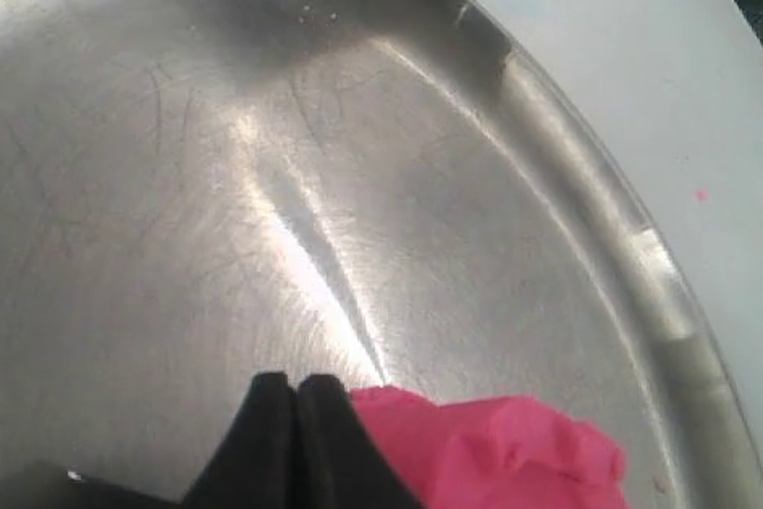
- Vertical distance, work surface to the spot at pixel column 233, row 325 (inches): 0
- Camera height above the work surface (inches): 4
